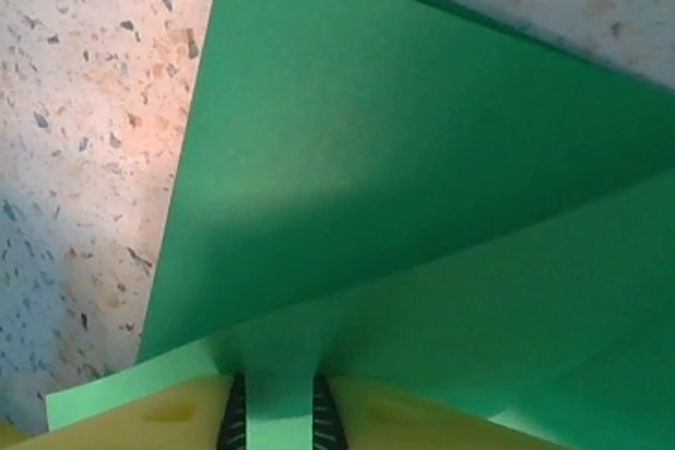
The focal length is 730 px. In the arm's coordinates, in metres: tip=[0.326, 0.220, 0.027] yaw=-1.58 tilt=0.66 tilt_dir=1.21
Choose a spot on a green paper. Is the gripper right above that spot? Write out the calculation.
Green paper: at (380, 132)
Spot straight below the gripper: (305, 388)
Gap right in the image ≈ 0.005 m
Gap up in the image ≈ 0.034 m
Image right, in the arm's axes = (cos(yaw), sin(yaw)) = (cos(-1.58), sin(-1.58)) = (-0.009, -1.000)
Image up, in the arm's axes = (-sin(yaw), cos(yaw)) = (1.000, -0.009)
Move = gap right · image right + gap up · image up = 0.005 · (-0.009, -1.000) + 0.034 · (1.000, -0.009) = (0.034, -0.005) m
New position = tip + move = (0.326, 0.220) + (0.034, -0.005) = (0.360, 0.215) m
Distance to move = √(0.034² + (-0.005)²) = 0.034 m
Lined up (within 0.02 m)? 0.034 ≥ 0.02, so no
